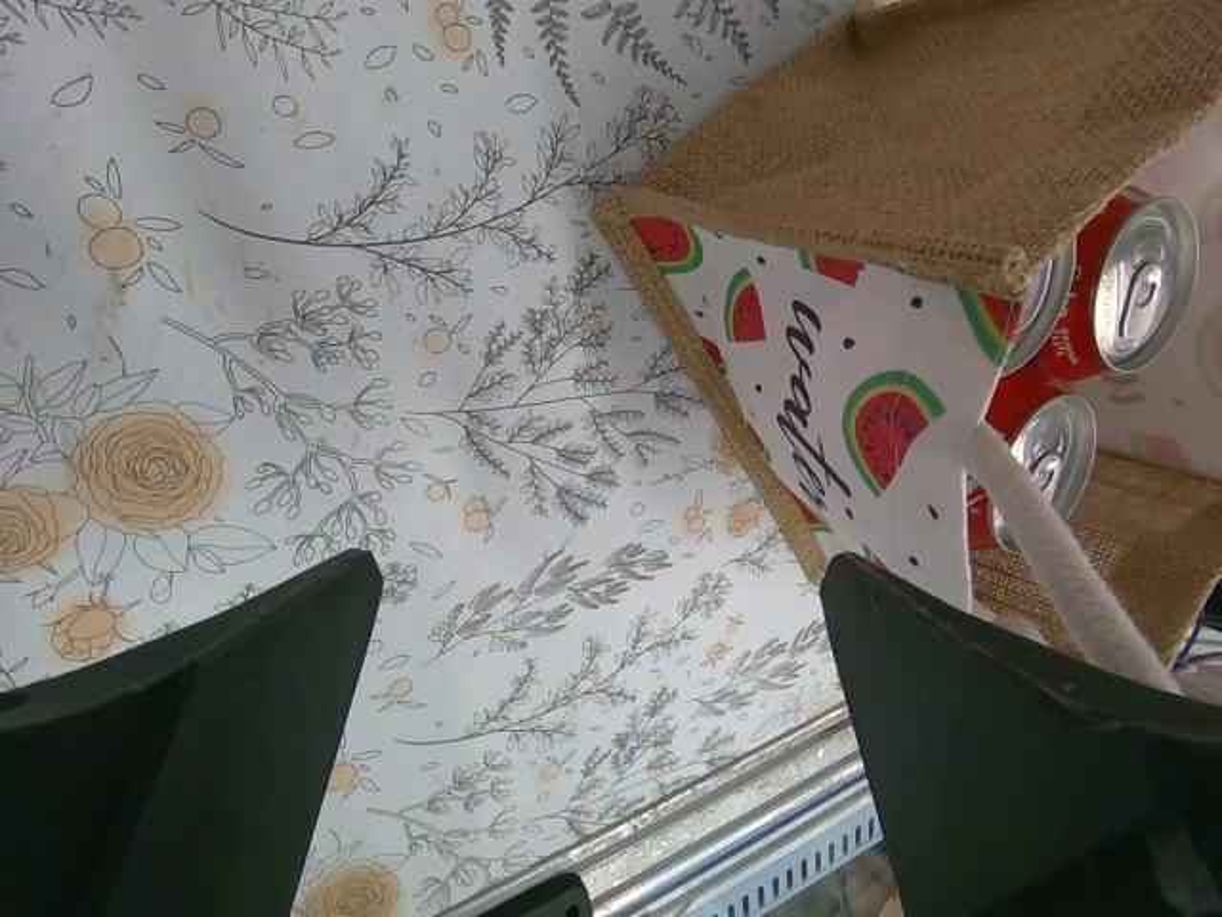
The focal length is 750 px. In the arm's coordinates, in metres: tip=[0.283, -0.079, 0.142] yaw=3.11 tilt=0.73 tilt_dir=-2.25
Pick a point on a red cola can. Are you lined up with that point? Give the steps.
Red cola can: pixel (1045, 425)
Where the gripper would land if lowered vertically: (424, 418)
Error right in the image ≈ 0.159 m
Error up in the image ≈ 0.007 m
Image right, in the arm's axes = (cos(yaw), sin(yaw)) = (cos(3.11), sin(3.11)) = (-1.000, 0.032)
Image up, in the arm's axes = (-sin(yaw), cos(yaw)) = (-0.032, -1.000)
Move = error right · image right + error up · image up = 0.159 · (-1.000, 0.032) + 0.007 · (-0.032, -1.000) = (-0.159, -0.002) m
New position = tip + move = (0.283, -0.079) + (-0.159, -0.002) = (0.124, -0.081) m
Length of the move = √((-0.159)² + (-0.002)²) = 0.159 m
Lined up (within 0.02 m)? 0.159 ≥ 0.02, so no
